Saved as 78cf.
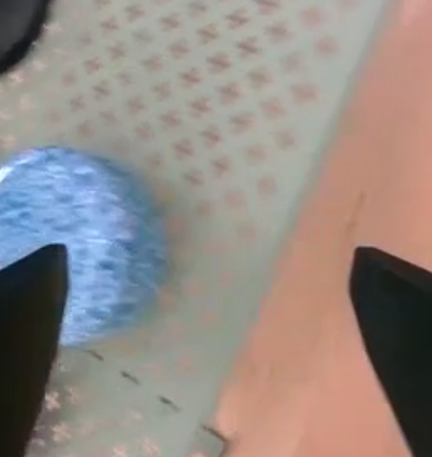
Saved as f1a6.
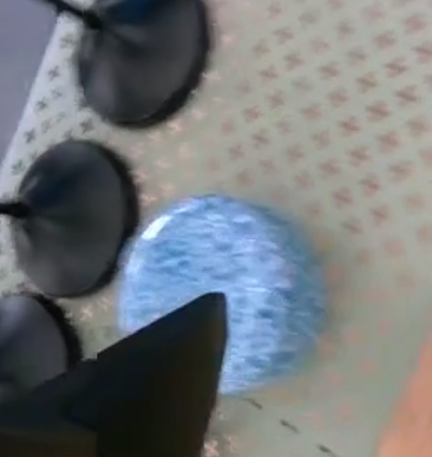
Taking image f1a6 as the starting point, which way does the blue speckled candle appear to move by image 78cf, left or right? left
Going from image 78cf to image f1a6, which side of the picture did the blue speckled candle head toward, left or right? right
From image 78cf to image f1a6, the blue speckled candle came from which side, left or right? left
